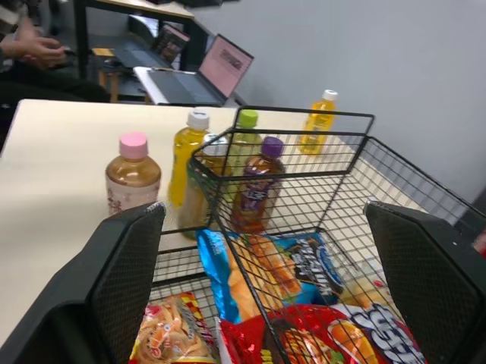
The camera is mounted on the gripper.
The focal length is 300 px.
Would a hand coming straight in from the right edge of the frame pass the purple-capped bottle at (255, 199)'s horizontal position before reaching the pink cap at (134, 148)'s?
Yes

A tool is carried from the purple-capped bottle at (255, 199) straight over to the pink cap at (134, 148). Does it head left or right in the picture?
Left

